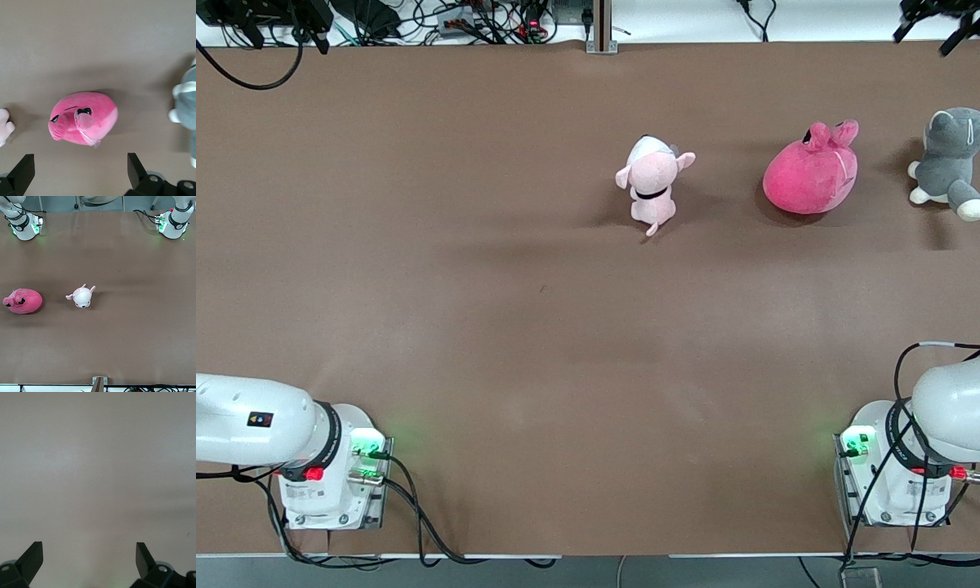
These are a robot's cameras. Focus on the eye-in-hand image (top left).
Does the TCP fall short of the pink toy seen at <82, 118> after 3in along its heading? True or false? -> True
